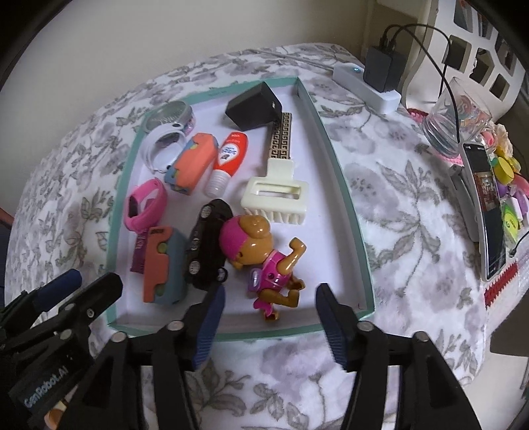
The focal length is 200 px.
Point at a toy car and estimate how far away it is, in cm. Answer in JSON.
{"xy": [207, 241], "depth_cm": 14.9}
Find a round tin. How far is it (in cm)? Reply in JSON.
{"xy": [170, 114], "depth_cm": 22.0}
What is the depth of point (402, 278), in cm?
15.4
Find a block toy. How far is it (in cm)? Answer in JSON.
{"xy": [162, 268], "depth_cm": 15.5}
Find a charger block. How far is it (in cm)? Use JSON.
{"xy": [255, 107], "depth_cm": 18.5}
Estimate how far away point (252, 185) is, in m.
0.16
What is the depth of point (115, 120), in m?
0.29
